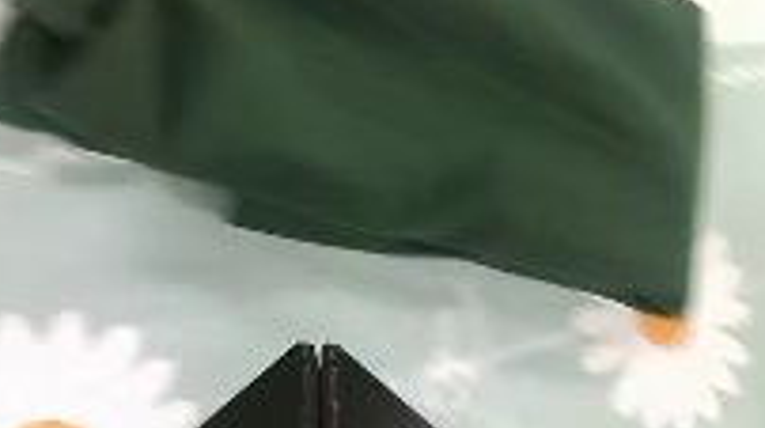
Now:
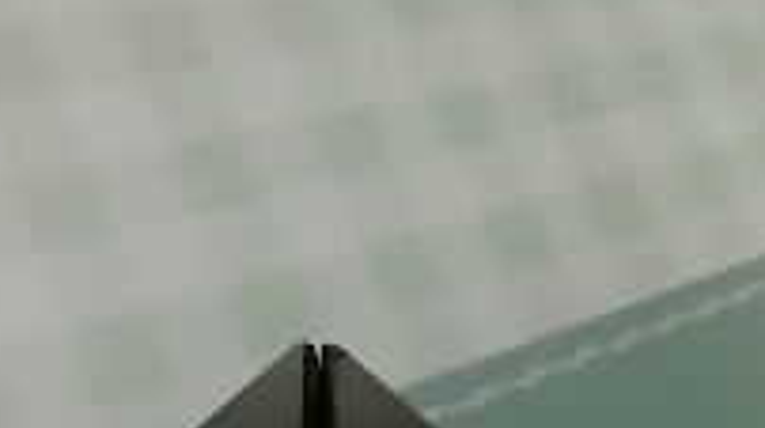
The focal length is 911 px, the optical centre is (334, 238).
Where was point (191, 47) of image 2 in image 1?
out of view
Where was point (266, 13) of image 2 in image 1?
out of view
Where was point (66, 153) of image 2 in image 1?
out of view
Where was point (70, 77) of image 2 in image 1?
out of view
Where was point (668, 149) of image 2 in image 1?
out of view
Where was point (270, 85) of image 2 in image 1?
out of view
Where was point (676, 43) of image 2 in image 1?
out of view
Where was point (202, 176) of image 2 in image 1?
out of view
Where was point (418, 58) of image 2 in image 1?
out of view
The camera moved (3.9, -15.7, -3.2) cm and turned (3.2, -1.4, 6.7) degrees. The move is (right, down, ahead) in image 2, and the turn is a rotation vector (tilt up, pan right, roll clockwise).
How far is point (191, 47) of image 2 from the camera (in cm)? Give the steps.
In image 1: out of view, so can't triangulate
Depth by eye ≈ 48.3 cm
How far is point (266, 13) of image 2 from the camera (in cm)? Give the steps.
In image 1: out of view, so can't triangulate
Depth by eye ≈ 50.8 cm
